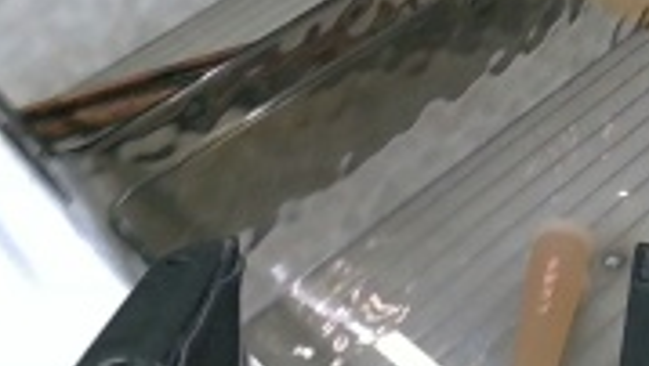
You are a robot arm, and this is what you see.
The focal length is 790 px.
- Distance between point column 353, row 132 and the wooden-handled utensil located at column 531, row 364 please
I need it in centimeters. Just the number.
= 9.9
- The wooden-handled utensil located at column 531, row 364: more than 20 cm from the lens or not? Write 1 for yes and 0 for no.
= 1
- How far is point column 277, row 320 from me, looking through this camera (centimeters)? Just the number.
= 27.1
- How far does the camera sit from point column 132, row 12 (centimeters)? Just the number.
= 39.8
